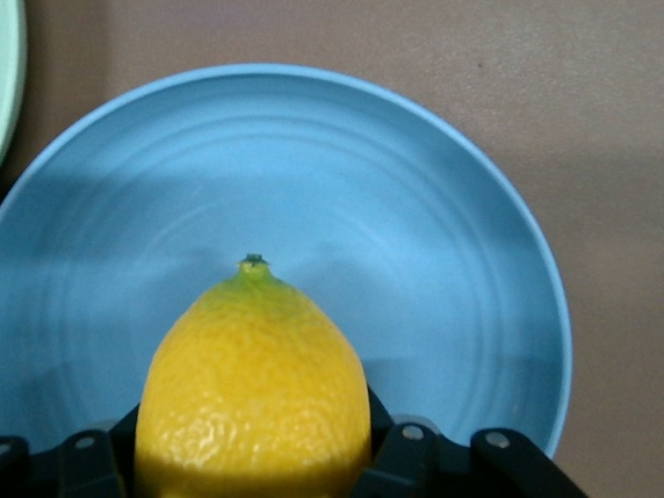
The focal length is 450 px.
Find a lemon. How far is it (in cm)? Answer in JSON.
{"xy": [254, 410], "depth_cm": 9.6}
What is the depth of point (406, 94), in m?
0.156
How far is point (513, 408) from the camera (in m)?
0.155
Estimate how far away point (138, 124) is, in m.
0.141
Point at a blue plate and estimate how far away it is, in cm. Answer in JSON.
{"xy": [314, 170], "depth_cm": 15.2}
